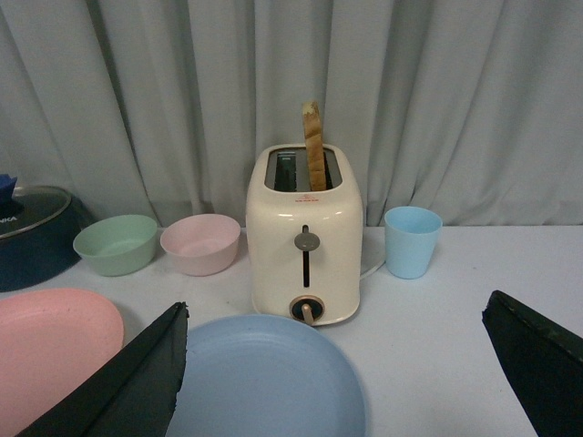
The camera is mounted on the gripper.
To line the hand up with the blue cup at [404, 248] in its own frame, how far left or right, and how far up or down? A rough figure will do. 14 centimetres right and 20 centimetres down
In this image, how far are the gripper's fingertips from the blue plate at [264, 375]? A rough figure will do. 31 centimetres
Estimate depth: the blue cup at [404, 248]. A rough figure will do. 48 centimetres
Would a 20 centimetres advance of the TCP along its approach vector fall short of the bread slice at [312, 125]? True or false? True
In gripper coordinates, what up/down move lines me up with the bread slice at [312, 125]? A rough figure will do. 4 centimetres down
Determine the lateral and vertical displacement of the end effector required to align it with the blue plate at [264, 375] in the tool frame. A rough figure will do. 4 centimetres left and 25 centimetres down
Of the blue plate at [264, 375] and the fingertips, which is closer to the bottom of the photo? The blue plate at [264, 375]
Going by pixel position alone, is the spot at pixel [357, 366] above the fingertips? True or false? False
